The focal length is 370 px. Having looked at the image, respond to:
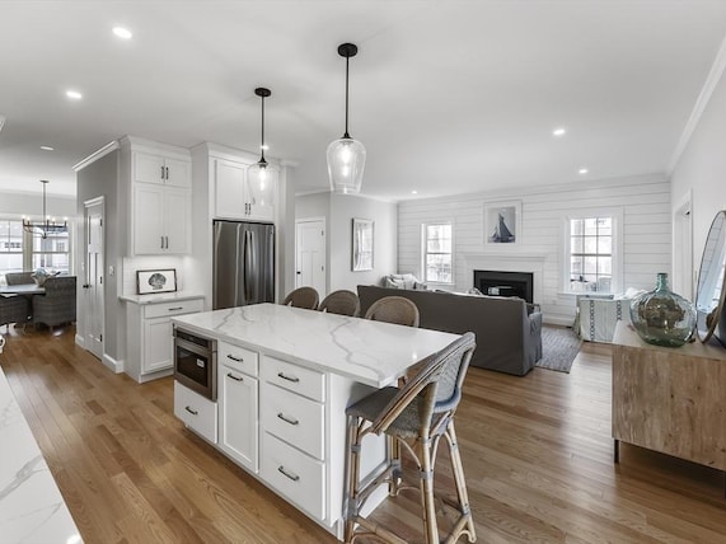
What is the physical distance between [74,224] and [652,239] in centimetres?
1129

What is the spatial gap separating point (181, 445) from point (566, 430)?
9.53 ft

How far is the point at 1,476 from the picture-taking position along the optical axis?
0.76m

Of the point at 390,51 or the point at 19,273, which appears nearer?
the point at 390,51

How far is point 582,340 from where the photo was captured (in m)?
5.95

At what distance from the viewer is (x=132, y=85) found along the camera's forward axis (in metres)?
2.74

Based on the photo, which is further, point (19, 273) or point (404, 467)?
point (19, 273)

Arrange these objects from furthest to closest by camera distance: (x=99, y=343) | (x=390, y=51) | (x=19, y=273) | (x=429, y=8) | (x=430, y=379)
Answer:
(x=19, y=273)
(x=99, y=343)
(x=390, y=51)
(x=429, y=8)
(x=430, y=379)

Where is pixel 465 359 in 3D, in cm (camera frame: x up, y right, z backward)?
(-41, 48, -177)

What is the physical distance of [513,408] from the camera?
3372mm

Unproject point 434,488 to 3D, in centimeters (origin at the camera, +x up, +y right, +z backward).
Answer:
(-127, 41, -221)

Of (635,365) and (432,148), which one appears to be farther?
(432,148)

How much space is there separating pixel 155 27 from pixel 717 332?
160 inches

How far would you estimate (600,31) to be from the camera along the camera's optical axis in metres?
2.24

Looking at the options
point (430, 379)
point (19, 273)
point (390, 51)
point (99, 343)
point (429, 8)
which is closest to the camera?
point (430, 379)

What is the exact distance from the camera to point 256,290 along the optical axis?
4600mm

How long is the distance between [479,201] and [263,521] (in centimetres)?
731

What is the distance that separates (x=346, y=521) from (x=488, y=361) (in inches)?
120

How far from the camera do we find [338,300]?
3265mm

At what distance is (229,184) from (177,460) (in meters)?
3.05

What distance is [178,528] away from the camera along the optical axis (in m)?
1.84

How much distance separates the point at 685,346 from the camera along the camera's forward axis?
97.5 inches

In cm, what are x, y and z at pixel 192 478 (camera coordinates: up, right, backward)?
(-126, -105, -223)
